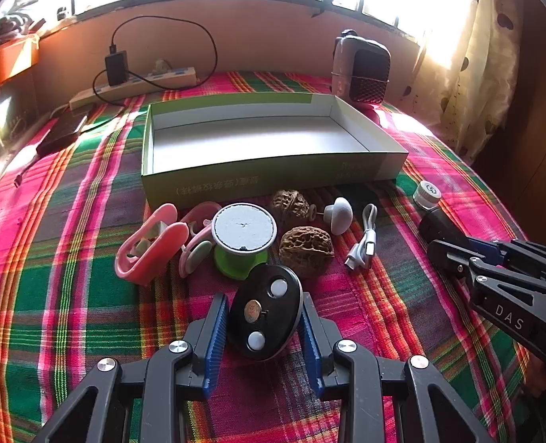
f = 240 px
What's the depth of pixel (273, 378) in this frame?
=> 0.102 meters
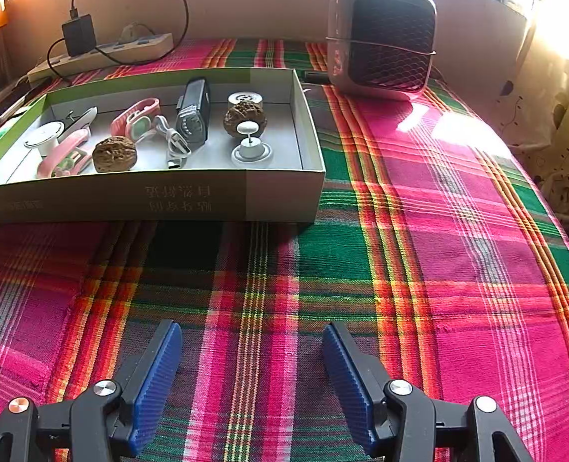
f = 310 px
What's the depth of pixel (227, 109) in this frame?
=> 0.243 meters
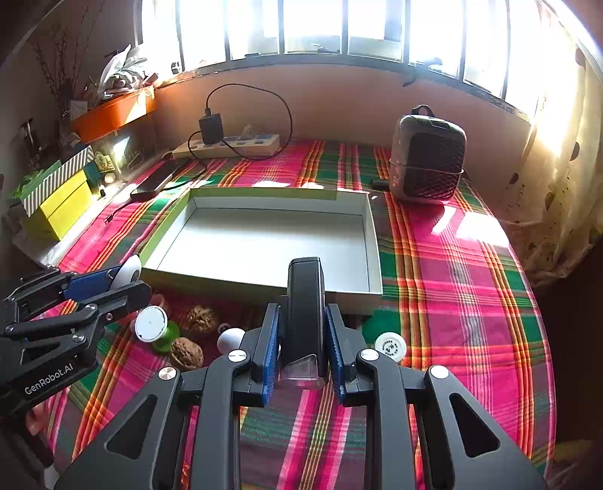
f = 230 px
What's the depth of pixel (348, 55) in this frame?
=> 0.356 meters
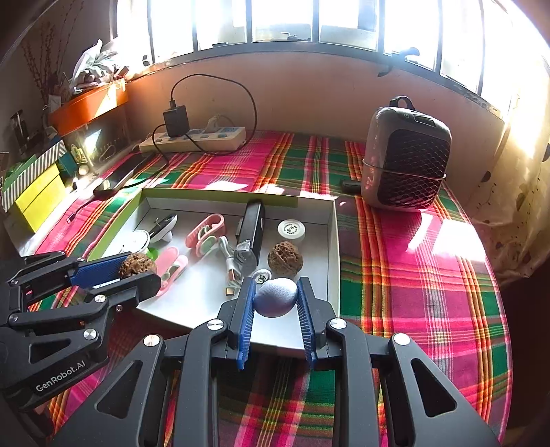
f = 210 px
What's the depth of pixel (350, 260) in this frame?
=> 0.199 meters
